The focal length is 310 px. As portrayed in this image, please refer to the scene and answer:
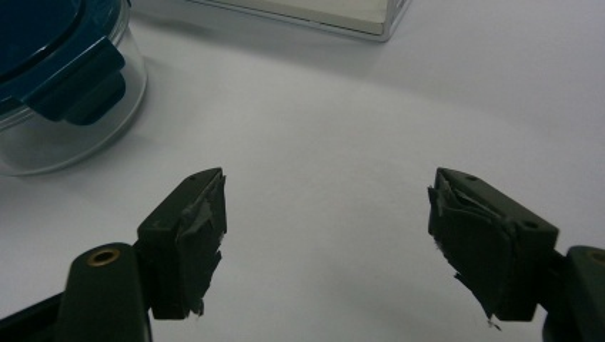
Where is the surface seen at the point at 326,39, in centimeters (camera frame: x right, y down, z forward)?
(1.9, -10.3, 24.2)

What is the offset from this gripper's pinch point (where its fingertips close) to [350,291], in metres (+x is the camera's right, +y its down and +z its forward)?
(0.014, 0.051, 0.035)

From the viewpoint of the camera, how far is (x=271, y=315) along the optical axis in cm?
14.5

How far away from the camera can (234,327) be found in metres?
0.144

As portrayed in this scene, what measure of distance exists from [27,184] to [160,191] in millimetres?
93

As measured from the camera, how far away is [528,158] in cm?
17.2

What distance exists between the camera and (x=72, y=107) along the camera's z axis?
0.154 meters

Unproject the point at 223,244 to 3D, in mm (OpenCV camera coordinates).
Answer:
(-42, 39, 166)

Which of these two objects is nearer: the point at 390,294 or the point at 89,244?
the point at 390,294

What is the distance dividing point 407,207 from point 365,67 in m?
0.110

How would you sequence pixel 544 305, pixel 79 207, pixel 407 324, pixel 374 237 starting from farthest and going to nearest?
1. pixel 79 207
2. pixel 374 237
3. pixel 407 324
4. pixel 544 305

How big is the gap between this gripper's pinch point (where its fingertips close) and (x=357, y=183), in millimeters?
68

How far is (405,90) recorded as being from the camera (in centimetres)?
20.8

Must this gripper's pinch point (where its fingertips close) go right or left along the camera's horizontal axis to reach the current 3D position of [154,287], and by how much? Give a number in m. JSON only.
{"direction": "left", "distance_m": 0.042}

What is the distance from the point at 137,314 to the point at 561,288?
81 millimetres

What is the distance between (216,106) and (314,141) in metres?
0.077

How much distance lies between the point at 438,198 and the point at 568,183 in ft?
0.404

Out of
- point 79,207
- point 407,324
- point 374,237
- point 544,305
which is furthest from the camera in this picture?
point 79,207

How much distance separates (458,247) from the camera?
83 mm

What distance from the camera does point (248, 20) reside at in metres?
0.264

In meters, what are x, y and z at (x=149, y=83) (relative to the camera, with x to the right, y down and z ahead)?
(-0.117, -0.067, 0.237)

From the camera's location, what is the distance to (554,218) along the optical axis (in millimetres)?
154

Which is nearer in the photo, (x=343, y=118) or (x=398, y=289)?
(x=398, y=289)

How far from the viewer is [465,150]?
0.589 ft

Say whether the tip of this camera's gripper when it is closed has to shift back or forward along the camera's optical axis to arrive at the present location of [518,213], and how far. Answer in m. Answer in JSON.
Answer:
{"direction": "back", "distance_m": 0.042}

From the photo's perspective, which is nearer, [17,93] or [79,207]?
[17,93]

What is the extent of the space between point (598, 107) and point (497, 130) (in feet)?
0.207
